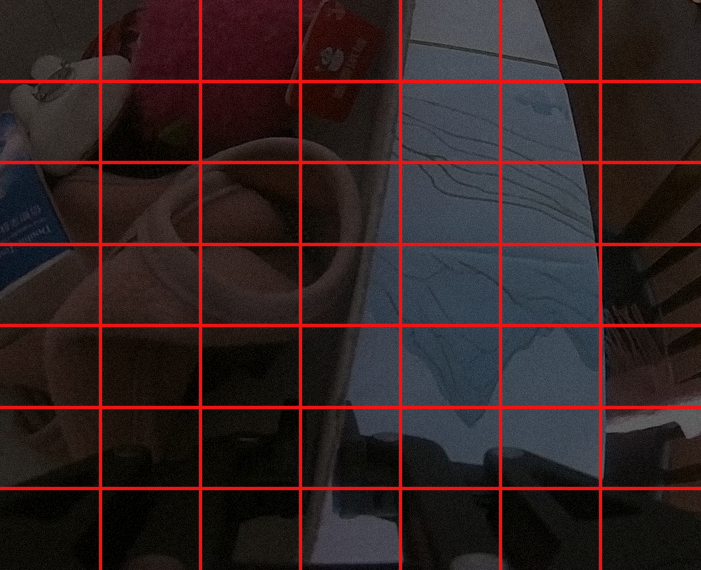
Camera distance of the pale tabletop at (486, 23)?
33.8cm
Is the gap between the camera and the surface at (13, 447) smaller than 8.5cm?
nope
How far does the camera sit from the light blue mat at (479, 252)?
26.0cm
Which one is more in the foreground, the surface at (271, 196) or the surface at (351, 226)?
the surface at (351, 226)
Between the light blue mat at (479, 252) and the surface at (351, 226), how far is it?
13.8cm
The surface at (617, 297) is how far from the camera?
63.5cm
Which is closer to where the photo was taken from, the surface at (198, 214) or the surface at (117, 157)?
the surface at (198, 214)
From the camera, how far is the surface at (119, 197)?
18.9cm
